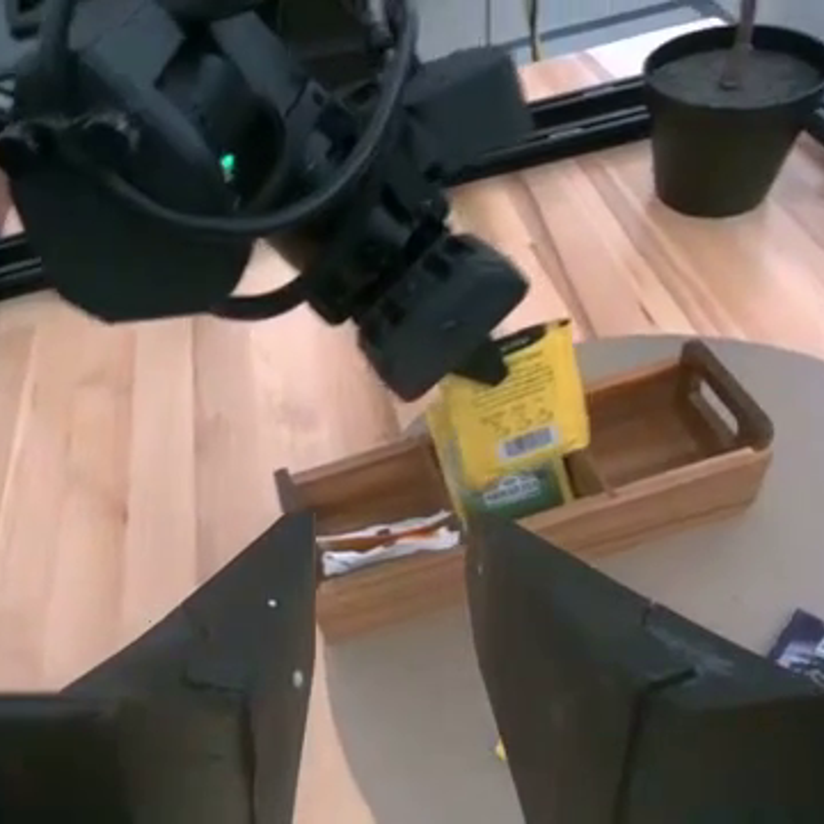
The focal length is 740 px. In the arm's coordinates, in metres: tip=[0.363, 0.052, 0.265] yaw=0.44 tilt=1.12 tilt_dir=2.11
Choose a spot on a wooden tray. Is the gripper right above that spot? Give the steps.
Wooden tray: pixel (678, 447)
Going straight down, the gripper lands: below the image
Error right in the image: about 0.140 m
Error up in the image: about 0.215 m
Image right, in the arm's axes = (cos(yaw), sin(yaw)) = (cos(0.44), sin(0.44)) = (0.905, 0.426)
Image up, in the arm's axes = (-sin(yaw), cos(yaw)) = (-0.426, 0.905)
Move = error right * image right + error up * image up = 0.140 * (0.905, 0.426) + 0.215 * (-0.426, 0.905) = (0.035, 0.254) m
Goal = tip + move = (0.363, 0.052) + (0.035, 0.254) = (0.398, 0.306) m
Length of the move = sqrt(0.035^2 + 0.254^2) = 0.256 m
Lined up (within 0.02 m)? 0.256 >= 0.02, so no
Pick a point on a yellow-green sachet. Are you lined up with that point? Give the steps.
Yellow-green sachet: pixel (513, 424)
Going straight down, the gripper lands: below the image
Error right in the image: about 0.044 m
Error up in the image: about 0.184 m
Image right, in the arm's axes = (cos(yaw), sin(yaw)) = (cos(0.44), sin(0.44)) = (0.905, 0.426)
Image up, in the arm's axes = (-sin(yaw), cos(yaw)) = (-0.426, 0.905)
Move = error right * image right + error up * image up = 0.044 * (0.905, 0.426) + 0.184 * (-0.426, 0.905) = (-0.039, 0.185) m
Goal = tip + move = (0.363, 0.052) + (-0.039, 0.185) = (0.324, 0.237) m
Length of the move = sqrt((-0.039)^2 + 0.185^2) = 0.189 m
Lined up (within 0.02 m)? 0.189 >= 0.02, so no
